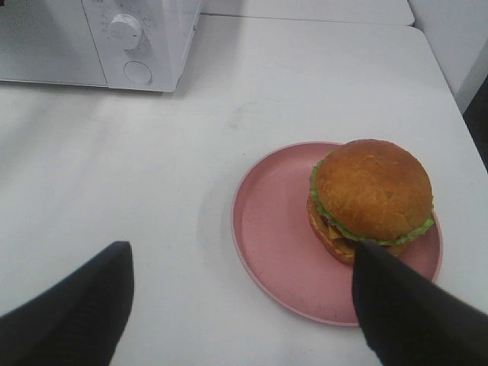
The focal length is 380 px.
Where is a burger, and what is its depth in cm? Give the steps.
Position in the image: (371, 194)
Edges: (308, 212), (431, 187)
Size in the image = sqrt((431 - 308)**2 + (212 - 187)**2) = 126 px
Physical size ~ 11.6 cm
Depth = focal length * physical size / size in the image = 380 * 11.6 / 126 = 35.0 cm
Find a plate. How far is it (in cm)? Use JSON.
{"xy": [267, 221], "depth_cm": 40.8}
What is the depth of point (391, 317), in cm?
9.6
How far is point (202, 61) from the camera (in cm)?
60.0
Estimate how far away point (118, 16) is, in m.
0.438
